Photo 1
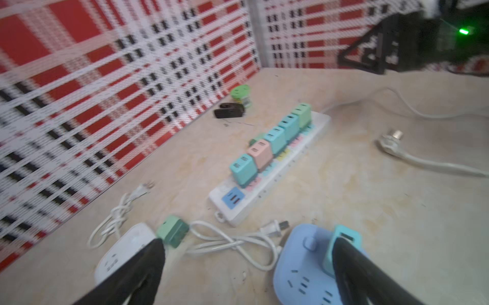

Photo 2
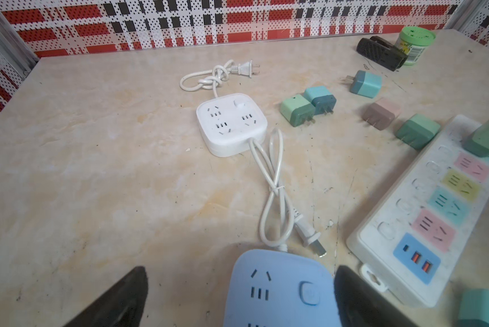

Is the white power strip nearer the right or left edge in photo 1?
Left

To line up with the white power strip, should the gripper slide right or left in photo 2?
Right

